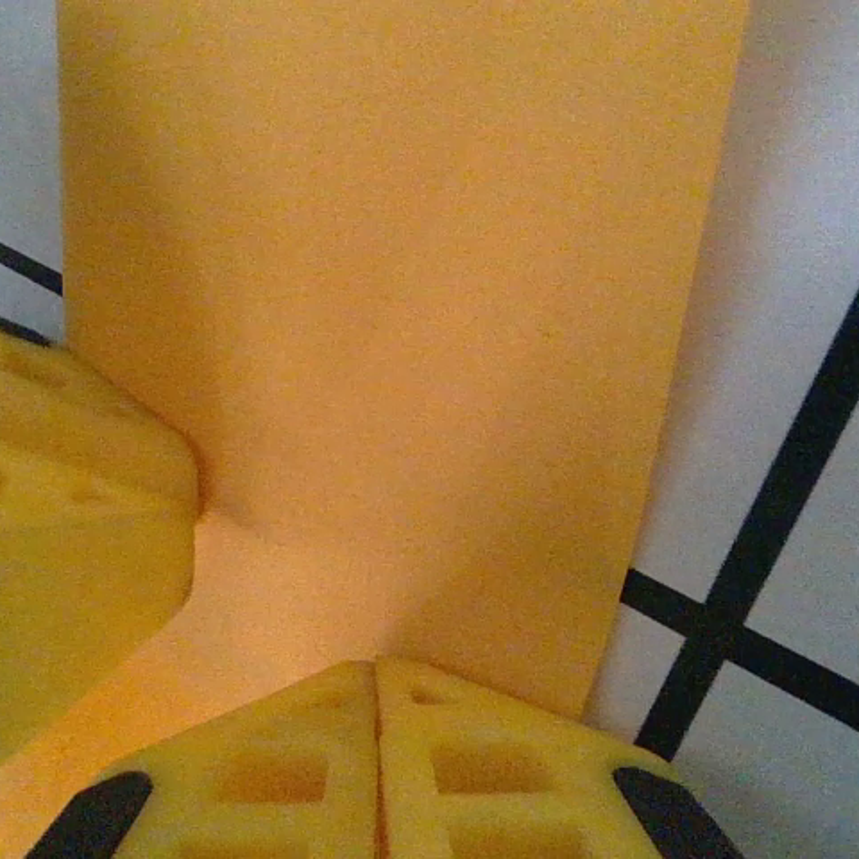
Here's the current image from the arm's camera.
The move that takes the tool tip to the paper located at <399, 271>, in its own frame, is 0.2 cm right, 5.2 cm up and 1.7 cm forward.
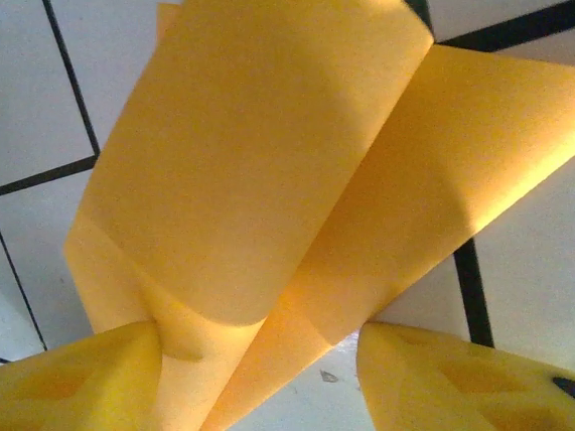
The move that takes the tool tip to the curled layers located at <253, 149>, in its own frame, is 0.2 cm left, 4.6 cm up and 0.3 cm forward.
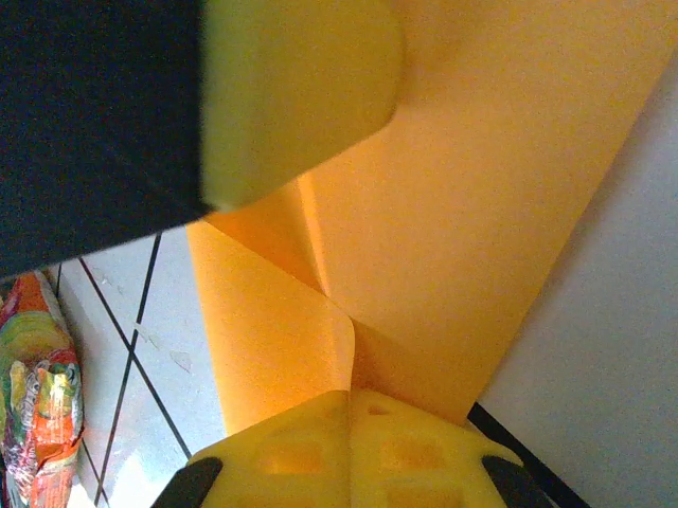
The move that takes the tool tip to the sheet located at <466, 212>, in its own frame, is 2.1 cm right, 4.6 cm up and 0.2 cm forward.
